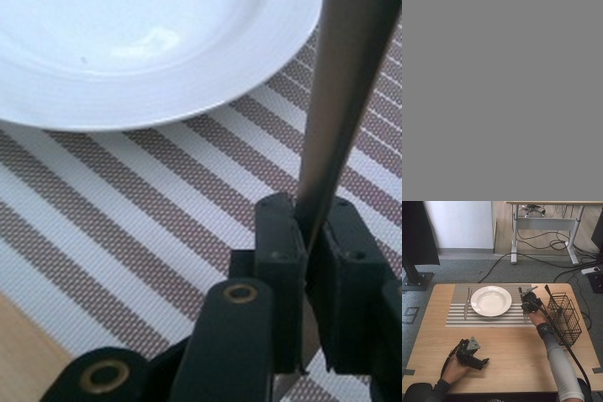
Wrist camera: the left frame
The distance from the camera to the surface at (124,239) is 18.3 centimetres.
Looking through the camera, the surface at (155,305) is about 17.2 centimetres away.
In the real scene, the plate at pixel (79,40) and the surface at (124,239) are separated by 10.3 centimetres, point to point.
From the viewpoint of this photo, the surface at (71,172) is 19.5 centimetres away.
From the lens, the plate at pixel (79,40) is about 21.4 centimetres away.
The distance from the camera to the surface at (141,300) is 17.3 centimetres.
